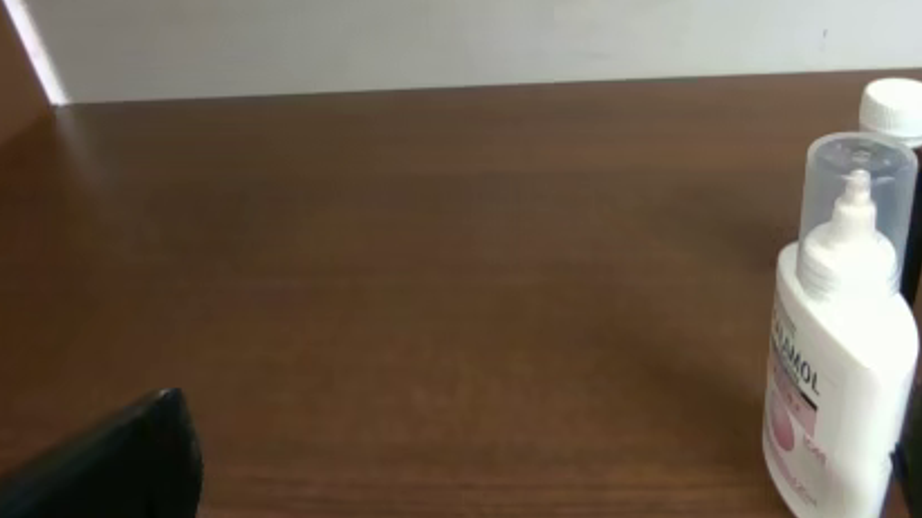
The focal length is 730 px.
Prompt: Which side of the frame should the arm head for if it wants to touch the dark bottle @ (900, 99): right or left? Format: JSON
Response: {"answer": "right"}

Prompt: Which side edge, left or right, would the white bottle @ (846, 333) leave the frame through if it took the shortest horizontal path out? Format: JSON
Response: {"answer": "right"}

